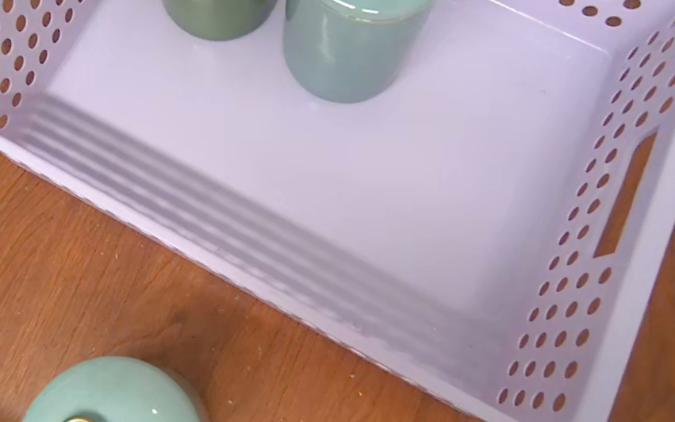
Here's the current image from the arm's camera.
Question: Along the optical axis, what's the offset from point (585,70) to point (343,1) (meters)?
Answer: -0.112 meters

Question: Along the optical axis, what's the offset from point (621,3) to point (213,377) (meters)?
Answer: -0.065 meters

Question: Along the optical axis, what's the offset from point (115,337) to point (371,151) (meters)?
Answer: 0.057 meters

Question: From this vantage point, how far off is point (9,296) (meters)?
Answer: 0.276 meters

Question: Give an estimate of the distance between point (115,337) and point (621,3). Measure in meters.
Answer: 0.341 meters

